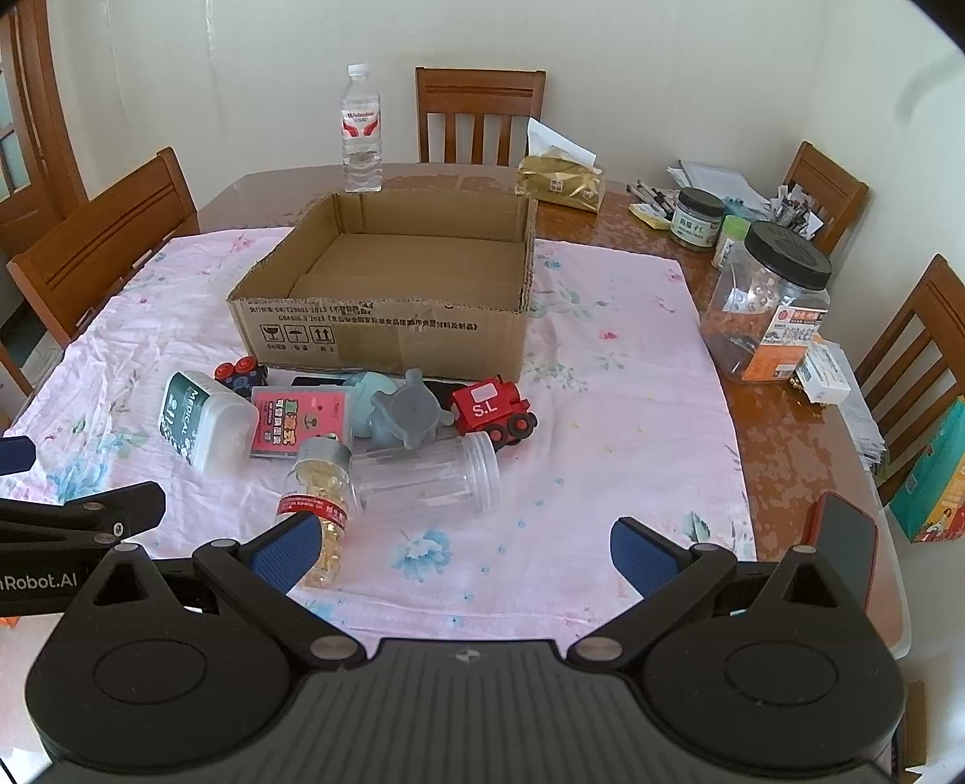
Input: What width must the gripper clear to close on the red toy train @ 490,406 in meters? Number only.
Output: 0.056
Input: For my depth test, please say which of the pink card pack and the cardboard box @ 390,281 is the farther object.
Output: cardboard box
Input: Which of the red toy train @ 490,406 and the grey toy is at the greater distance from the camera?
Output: red toy train
